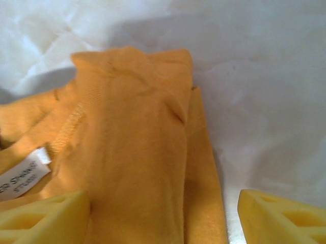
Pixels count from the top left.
- Tell the distance of the fingers tips to the small white sewn-in tag @ (23, 179). Give it in cm. Tell me briefly.
- Something like 9.0 cm.
